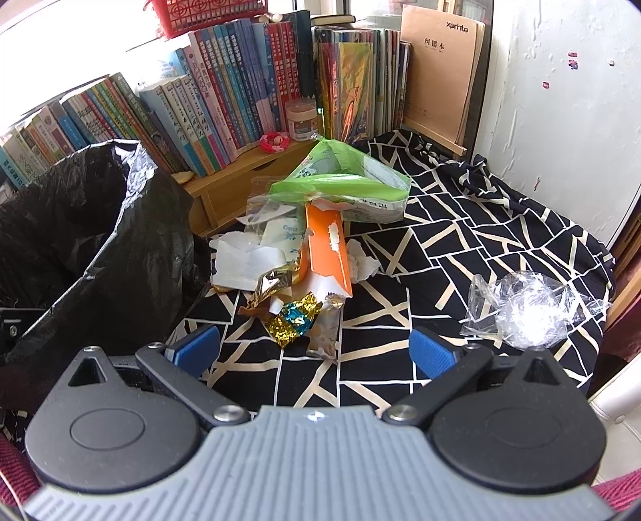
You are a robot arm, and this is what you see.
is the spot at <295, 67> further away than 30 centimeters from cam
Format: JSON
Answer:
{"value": true}
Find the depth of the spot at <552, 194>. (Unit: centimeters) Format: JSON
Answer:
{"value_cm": 40.1}
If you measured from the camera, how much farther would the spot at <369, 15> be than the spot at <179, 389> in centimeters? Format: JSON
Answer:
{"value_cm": 45.5}
